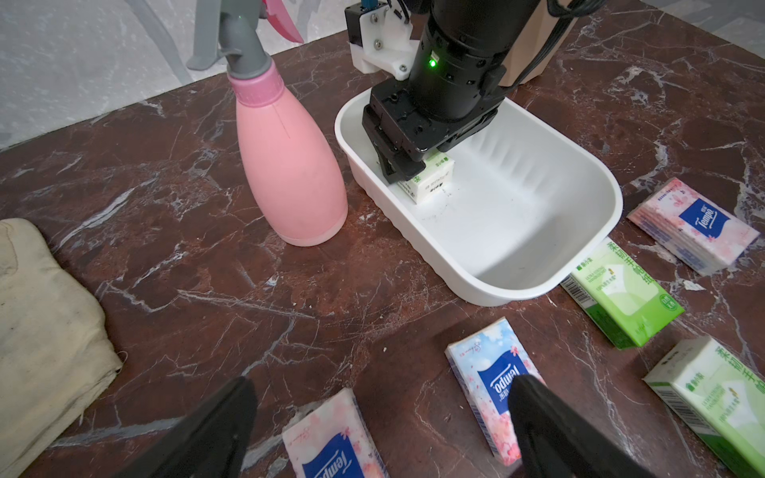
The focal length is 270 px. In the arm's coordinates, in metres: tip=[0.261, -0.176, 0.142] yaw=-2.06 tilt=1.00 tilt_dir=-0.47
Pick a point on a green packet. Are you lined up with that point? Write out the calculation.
Green packet: at (620, 296)
Where the gripper would land if lowered straight down: (387, 398)
Error right in the picture ~ 0.186 m
Error up in the picture ~ 0.063 m
Picture right, in the arm's axes = (cos(yaw), sin(yaw)) = (cos(-2.06), sin(-2.06)) = (-0.470, -0.883)
Picture up, in the arm's axes = (-sin(yaw), cos(yaw)) = (0.883, -0.470)
Move = error right * picture right + error up * picture up = 0.186 * (-0.470, -0.883) + 0.063 * (0.883, -0.470) = (-0.032, -0.194) m
Goal = tip + move = (0.261, -0.176) + (-0.032, -0.194) = (0.229, -0.370) m
Distance to move = sqrt((-0.032)**2 + (-0.194)**2) = 0.197 m
Lined up (within 0.02 m)? 0.197 >= 0.02, so no
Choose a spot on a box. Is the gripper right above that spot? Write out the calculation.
Box: at (330, 447)
Where the gripper would land if lowered straight down: (387, 398)
Error right in the picture ~ -0.037 m
Error up in the picture ~ -0.026 m
Picture right, in the arm's axes = (cos(yaw), sin(yaw)) = (cos(-2.06), sin(-2.06)) = (-0.470, -0.883)
Picture up, in the arm's axes = (-sin(yaw), cos(yaw)) = (0.883, -0.470)
Move = error right * picture right + error up * picture up = -0.037 * (-0.470, -0.883) + (-0.026) * (0.883, -0.470) = (-0.006, 0.045) m
Goal = tip + move = (0.261, -0.176) + (-0.006, 0.045) = (0.255, -0.131) m
Distance to move = sqrt((-0.006)**2 + 0.045**2) = 0.045 m
Lined up (within 0.02 m)? 0.045 >= 0.02, so no
